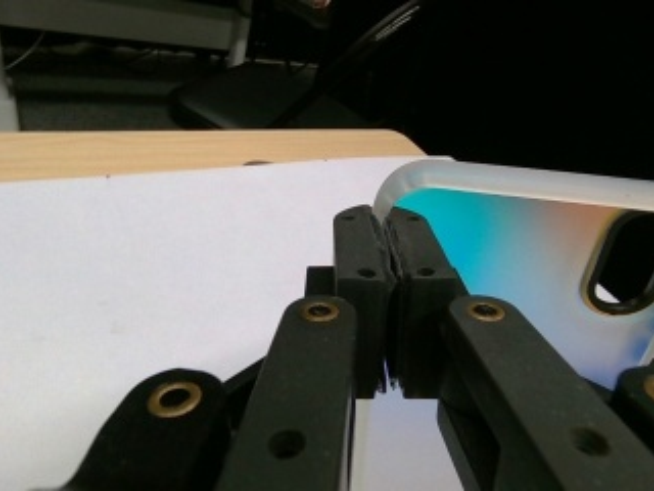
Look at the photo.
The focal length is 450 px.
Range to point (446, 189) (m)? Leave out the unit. 0.118
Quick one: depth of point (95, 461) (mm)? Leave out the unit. 50
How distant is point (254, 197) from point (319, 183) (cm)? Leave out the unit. 7.2
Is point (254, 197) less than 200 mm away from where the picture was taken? Nope
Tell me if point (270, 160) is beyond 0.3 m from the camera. Yep
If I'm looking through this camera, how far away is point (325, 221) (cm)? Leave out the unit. 37.7
